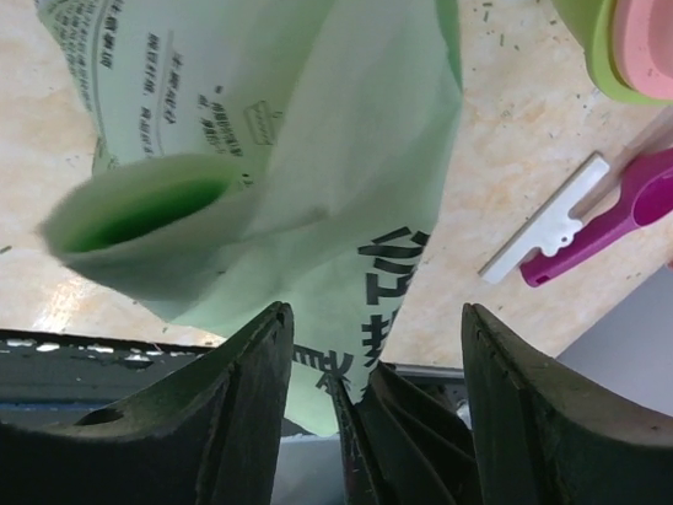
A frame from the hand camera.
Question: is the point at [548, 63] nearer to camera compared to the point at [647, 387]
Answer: Yes.

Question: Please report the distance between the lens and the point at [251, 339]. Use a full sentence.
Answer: In camera coordinates, the point at [251, 339] has a depth of 11.0 cm.

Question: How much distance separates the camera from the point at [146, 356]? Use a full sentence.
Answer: The range from the camera to the point at [146, 356] is 39.3 cm.

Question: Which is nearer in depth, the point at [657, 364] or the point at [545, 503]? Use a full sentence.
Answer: Between the point at [657, 364] and the point at [545, 503], the lens is nearest to the point at [545, 503].

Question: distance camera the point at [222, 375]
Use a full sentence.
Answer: In this image, the depth of the point at [222, 375] is roughly 9.2 cm.

